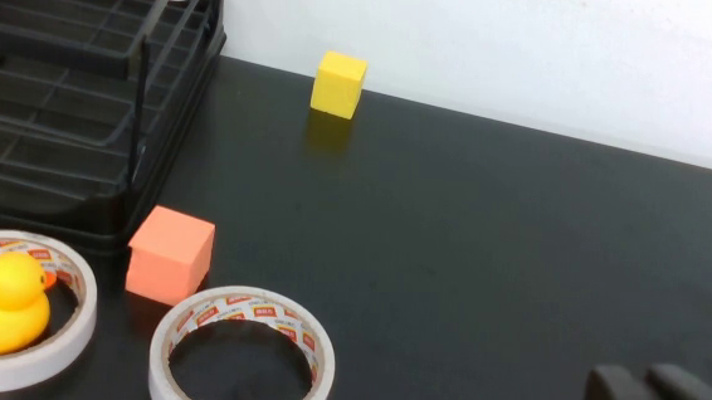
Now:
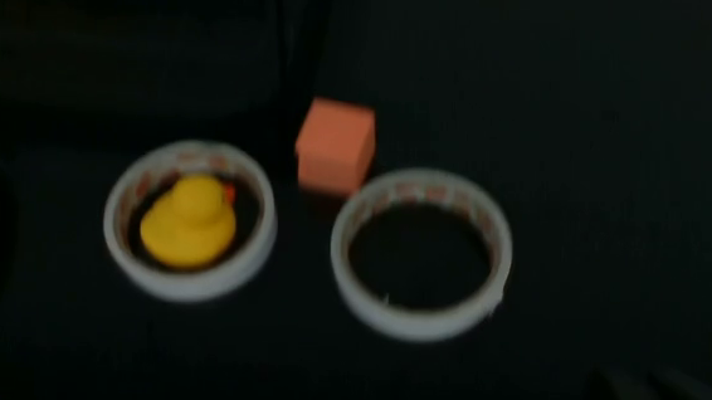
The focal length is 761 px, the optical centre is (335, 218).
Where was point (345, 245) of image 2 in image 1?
[166, 348]
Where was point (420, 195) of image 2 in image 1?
[249, 313]
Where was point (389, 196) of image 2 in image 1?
[218, 309]
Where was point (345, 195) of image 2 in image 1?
[173, 301]
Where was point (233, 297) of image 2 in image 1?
[30, 391]
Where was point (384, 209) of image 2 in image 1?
[211, 322]
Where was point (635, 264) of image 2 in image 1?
[448, 398]
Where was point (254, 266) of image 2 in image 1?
[61, 359]
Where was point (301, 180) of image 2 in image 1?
[129, 279]
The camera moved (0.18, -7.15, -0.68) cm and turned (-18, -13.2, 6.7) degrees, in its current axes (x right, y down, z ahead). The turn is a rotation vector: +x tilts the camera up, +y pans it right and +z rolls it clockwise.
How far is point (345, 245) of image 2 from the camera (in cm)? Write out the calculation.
Same point in image 1: (166, 348)
Lens distortion: small
With the camera's turn undone = (166, 348) rotated by (18, 13.2, -6.7) degrees = (347, 114)
Shift in y = 114 − 245 = -131 px
Pixels from centre = 114 − 218 = -104 px
Depth = (focal length × move down − pixels from centre × move ahead) / shift = (761 × (-7.15) − (-104) × (-0.68)) / (-131) = (-5441.15 − 70.72) / (-131) = -5511.87 / (-131) = 42.1 cm
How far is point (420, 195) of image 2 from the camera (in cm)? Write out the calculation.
Same point in image 1: (249, 313)
Lens distortion: small
With the camera's turn undone = (249, 313) rotated by (18, 13.2, -6.7) degrees = (424, 70)
Shift in y = 70 − 195 = -125 px
Pixels from centre = 70 − 218 = -148 px
Depth = (focal length × move down − pixels from centre × move ahead) / shift = (761 × (-7.15) − (-148) × (-0.68)) / (-125) = (-5441.15 − 100.64) / (-125) = -5541.79 / (-125) = 44.3 cm
